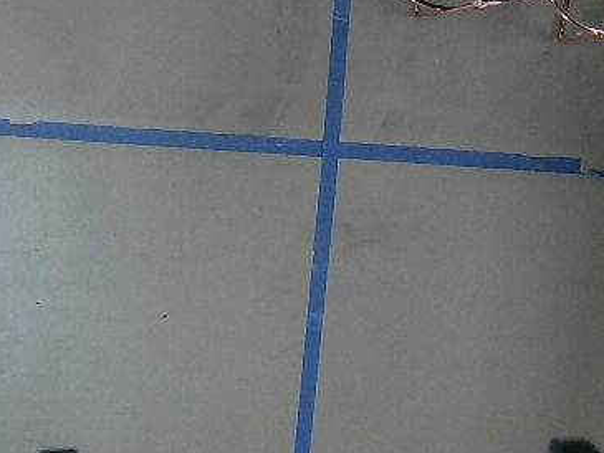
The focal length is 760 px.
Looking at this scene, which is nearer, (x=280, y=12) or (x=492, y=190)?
(x=280, y=12)

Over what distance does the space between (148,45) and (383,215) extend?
0.567 ft

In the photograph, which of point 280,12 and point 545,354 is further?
point 545,354

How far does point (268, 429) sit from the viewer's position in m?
0.490

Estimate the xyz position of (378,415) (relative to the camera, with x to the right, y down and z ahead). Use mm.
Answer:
(47, 119, 494)

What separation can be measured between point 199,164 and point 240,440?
17.7cm

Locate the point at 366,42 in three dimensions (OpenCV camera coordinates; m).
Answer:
(0.038, -0.108, 0.446)

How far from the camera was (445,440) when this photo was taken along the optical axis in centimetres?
50.2

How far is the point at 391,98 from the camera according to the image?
0.454 meters

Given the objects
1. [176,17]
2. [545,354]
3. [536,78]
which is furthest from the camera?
[545,354]

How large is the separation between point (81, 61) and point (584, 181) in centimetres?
31.0

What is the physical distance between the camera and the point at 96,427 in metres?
0.479

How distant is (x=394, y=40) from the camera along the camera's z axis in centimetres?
44.7

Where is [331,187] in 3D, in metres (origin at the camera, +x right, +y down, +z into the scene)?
(0.018, -0.024, 0.462)

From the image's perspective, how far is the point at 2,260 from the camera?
451 mm

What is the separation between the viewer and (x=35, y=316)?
0.461m

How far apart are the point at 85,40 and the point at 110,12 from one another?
2.2 cm

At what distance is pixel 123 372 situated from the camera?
0.473 metres

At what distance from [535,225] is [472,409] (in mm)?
123

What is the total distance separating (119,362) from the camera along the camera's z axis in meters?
0.471

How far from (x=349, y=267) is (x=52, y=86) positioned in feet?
0.681

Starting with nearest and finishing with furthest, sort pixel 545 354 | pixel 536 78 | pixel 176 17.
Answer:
pixel 176 17, pixel 536 78, pixel 545 354

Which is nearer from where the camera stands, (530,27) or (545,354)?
(530,27)
